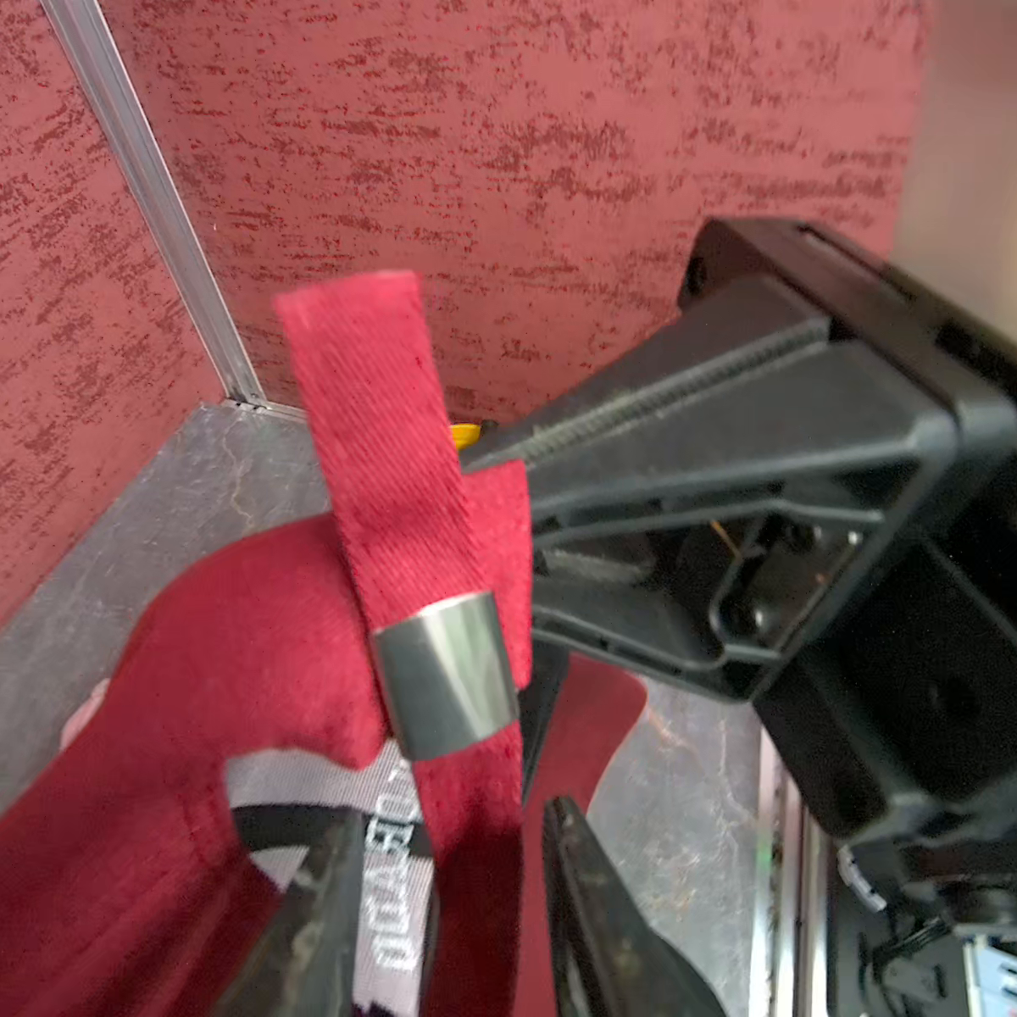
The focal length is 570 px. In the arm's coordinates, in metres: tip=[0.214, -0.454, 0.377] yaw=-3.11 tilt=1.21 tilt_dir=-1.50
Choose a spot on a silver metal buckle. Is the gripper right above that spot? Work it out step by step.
Silver metal buckle: at (443, 675)
Spot straight below the gripper: (453, 828)
Offset right in the picture ~ 0.001 m
Offset up in the picture ~ 0.010 m
Picture right, in the arm's axes = (cos(yaw), sin(yaw)) = (cos(-3.11), sin(-3.11)) = (-1.000, -0.032)
Picture up, in the arm's axes = (-sin(yaw), cos(yaw)) = (0.032, -1.000)
Move = offset right * picture right + offset up * picture up = 0.001 * (-1.000, -0.032) + 0.010 * (0.032, -1.000) = (-0.001, -0.010) m
Target = tip + move = (0.214, -0.454) + (-0.001, -0.010) = (0.213, -0.464) m
Distance to move = sqrt((-0.001)**2 + (-0.010)**2) = 0.010 m
Lined up (within 0.02 m)? 0.010 < 0.02, so yes
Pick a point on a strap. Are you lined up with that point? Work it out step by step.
Strap: at (377, 425)
Spot straight below the gripper: (453, 828)
Offset right in the picture ~ -0.004 m
Offset up in the picture ~ 0.031 m
Picture right, in the arm's axes = (cos(yaw), sin(yaw)) = (cos(-3.11), sin(-3.11)) = (-1.000, -0.032)
Picture up, in the arm's axes = (-sin(yaw), cos(yaw)) = (0.032, -1.000)
Move = offset right * picture right + offset up * picture up = -0.004 * (-1.000, -0.032) + 0.031 * (0.032, -1.000) = (0.005, -0.031) m
Target = tip + move = (0.214, -0.454) + (0.005, -0.031) = (0.219, -0.485) m
Distance to move = sqrt(0.005**2 + (-0.031)**2) = 0.031 m
Lined up (within 0.02 m)? 0.031 >= 0.02, so no
